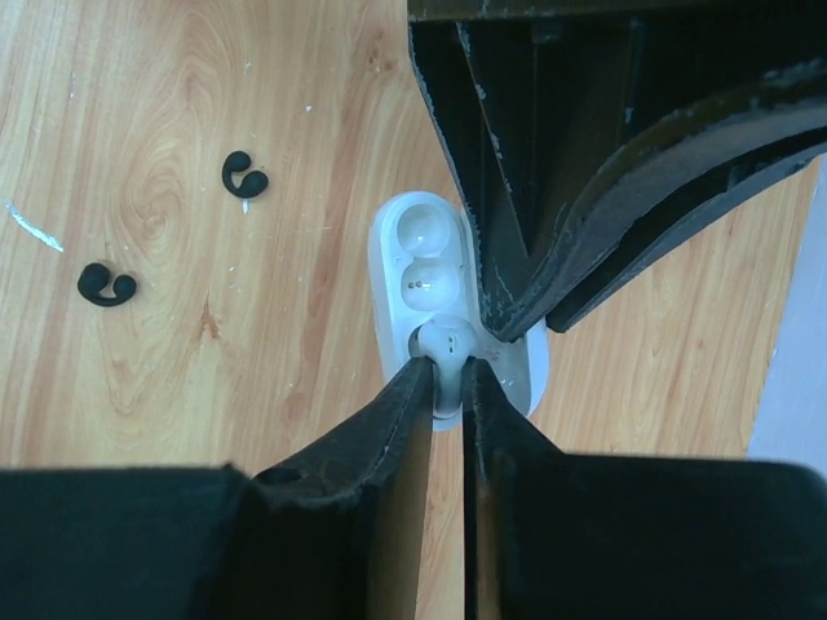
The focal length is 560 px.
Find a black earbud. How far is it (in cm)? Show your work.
Position in the image: (256, 181)
Edges: (226, 159), (257, 194)
Size in the image = √((257 − 226)² + (194 − 159)²) = 47 px
Physical size ≈ 2.6 cm
Depth = focal length × physical size ÷ size in the image = 560 × 2.6 ÷ 47 = 31.0 cm
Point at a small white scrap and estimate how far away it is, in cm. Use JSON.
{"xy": [31, 229], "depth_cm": 29.1}
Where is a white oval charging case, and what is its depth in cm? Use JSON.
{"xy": [420, 233], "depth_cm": 15.4}
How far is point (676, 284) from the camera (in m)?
0.48
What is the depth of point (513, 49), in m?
0.10
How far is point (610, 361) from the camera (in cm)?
46.1
